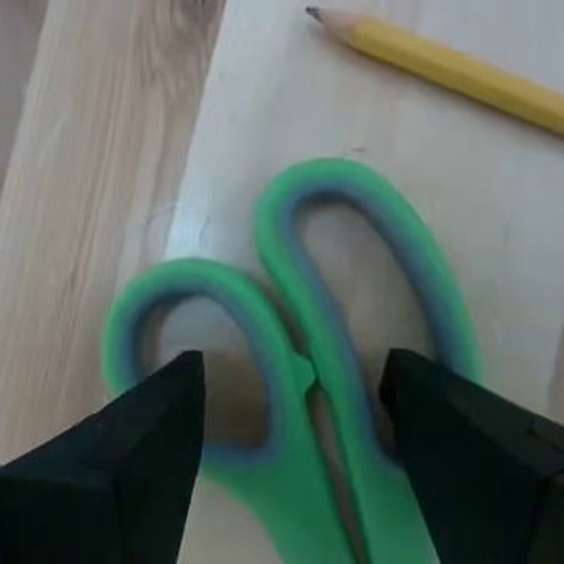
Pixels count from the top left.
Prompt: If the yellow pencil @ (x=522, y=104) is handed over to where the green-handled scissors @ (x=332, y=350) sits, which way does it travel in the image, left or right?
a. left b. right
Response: a. left

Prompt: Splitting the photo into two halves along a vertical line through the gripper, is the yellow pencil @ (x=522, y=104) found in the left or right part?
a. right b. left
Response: a. right

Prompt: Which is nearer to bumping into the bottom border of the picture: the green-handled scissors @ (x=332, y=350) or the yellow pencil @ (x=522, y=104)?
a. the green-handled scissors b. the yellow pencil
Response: a. the green-handled scissors

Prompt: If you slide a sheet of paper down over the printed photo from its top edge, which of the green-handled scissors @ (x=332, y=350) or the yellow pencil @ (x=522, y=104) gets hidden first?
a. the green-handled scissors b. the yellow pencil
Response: b. the yellow pencil

